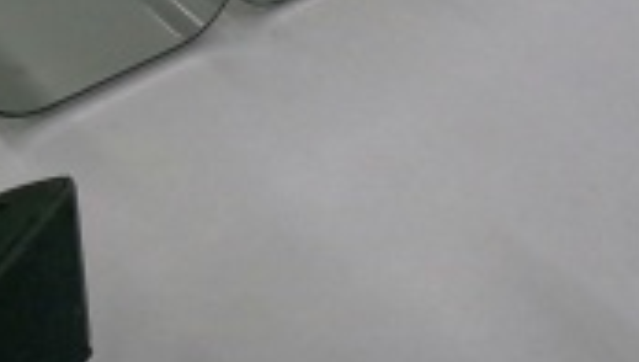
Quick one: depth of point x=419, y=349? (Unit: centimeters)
13.2 centimeters
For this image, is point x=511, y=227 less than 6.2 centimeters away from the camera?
no
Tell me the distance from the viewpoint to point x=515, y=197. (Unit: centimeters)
15.8 centimeters
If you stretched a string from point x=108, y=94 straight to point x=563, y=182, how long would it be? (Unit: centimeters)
9.3 centimeters
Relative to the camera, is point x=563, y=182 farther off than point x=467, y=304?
yes
